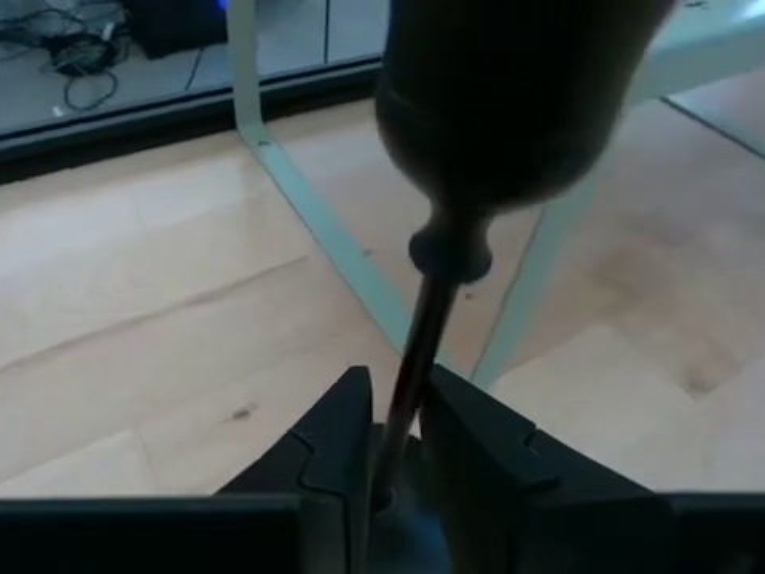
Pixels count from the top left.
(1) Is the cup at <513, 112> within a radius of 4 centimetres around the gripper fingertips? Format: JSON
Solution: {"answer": false}
